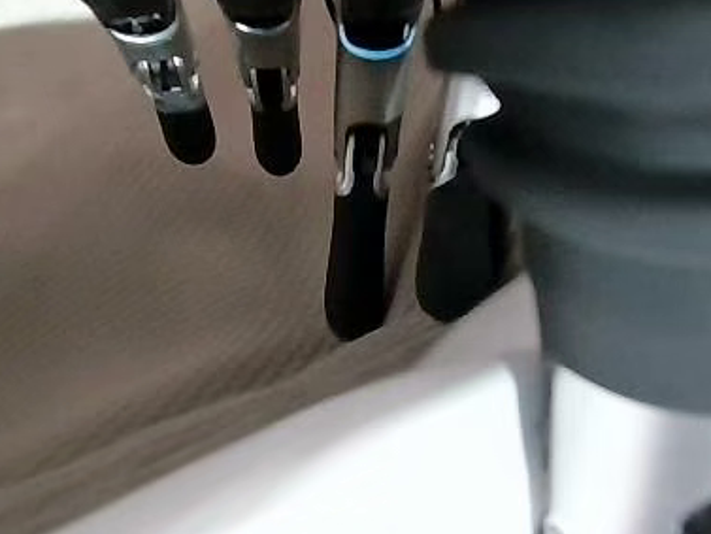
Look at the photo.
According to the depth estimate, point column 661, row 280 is 7.8 cm from the camera.
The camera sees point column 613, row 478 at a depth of 9.9 cm.
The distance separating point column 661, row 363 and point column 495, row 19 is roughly 5.1 cm.
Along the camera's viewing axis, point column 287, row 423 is 10.3 cm out.
